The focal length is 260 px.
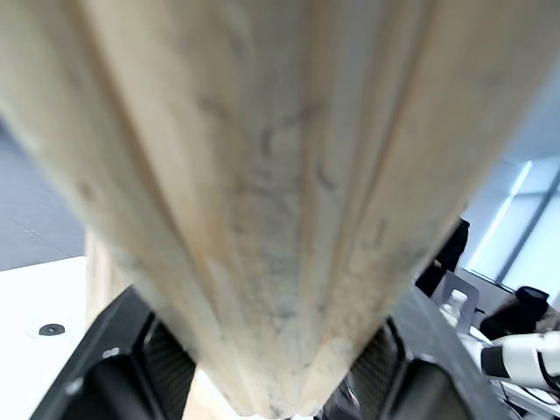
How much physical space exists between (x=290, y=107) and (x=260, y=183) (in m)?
0.01

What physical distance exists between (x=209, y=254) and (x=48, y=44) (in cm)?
3.4

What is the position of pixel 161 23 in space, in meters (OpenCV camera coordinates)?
(-0.013, -0.023, 0.030)

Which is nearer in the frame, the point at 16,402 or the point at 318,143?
the point at 318,143

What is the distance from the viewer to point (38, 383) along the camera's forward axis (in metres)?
0.27

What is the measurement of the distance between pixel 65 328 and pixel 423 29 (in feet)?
1.54

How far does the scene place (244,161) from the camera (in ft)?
0.12

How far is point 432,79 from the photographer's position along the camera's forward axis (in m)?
0.03

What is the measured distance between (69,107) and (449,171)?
51 mm

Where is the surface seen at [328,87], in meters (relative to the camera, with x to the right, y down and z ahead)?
(0.006, -0.017, 0.032)

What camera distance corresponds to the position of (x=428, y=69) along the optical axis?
0.105ft

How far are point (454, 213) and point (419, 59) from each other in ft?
0.08

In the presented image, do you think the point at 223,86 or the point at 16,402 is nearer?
the point at 223,86

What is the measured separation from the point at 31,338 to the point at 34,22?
42.5 cm

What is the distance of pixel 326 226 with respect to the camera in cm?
4.1

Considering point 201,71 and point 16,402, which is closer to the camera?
point 201,71

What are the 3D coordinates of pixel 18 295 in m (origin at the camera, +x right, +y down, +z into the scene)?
(-0.363, 0.099, 0.364)

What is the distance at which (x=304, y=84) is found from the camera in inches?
1.25

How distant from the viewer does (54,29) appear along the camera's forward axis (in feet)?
0.10

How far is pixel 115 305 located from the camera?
0.06m

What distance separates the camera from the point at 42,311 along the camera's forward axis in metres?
0.36
